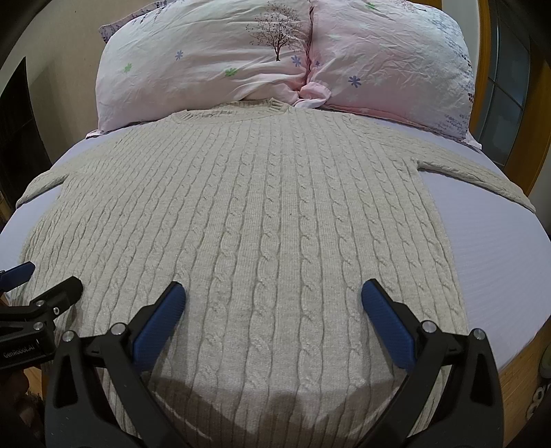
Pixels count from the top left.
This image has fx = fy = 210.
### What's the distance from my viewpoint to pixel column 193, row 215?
About 14.8 centimetres

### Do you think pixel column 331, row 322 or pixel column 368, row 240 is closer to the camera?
Pixel column 331, row 322

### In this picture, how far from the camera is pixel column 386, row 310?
About 8.0 centimetres

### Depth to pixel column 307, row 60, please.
About 31.1 centimetres

